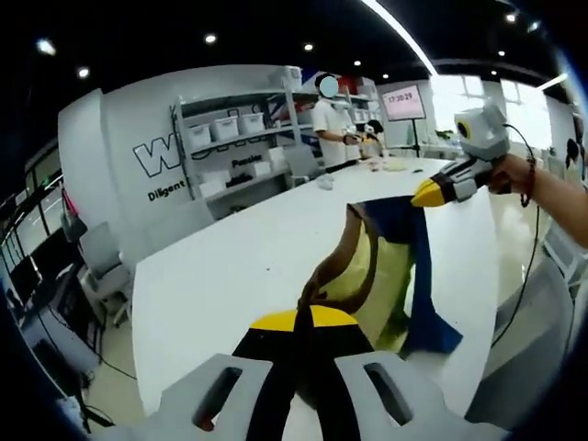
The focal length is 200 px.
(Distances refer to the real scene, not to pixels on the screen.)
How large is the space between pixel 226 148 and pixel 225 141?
727 millimetres

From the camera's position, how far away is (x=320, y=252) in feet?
1.905

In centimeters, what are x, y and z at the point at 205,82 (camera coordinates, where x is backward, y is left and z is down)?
(-213.5, 139.5, -206.9)

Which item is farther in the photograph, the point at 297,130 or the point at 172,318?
the point at 297,130

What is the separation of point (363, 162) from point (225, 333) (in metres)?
1.860

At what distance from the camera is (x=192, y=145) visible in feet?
5.753

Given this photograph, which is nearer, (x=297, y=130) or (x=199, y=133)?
(x=199, y=133)

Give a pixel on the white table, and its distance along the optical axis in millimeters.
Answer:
(239,266), 582 millimeters

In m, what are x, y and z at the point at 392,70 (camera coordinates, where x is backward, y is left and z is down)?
(-3.833, -2.691, -4.272)

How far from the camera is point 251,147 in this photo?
285.5 cm

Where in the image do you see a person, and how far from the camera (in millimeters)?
(333, 124), 1564 millimeters

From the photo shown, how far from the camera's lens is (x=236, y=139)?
6.606 feet

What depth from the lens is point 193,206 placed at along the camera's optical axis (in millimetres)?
1031

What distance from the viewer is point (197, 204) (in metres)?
1.049

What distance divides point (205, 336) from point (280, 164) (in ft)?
8.032

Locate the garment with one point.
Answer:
(386, 266)

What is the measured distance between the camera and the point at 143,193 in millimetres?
1870

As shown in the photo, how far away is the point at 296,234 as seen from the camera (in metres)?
0.709

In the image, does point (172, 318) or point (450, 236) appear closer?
point (172, 318)

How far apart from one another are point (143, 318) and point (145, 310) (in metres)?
0.038
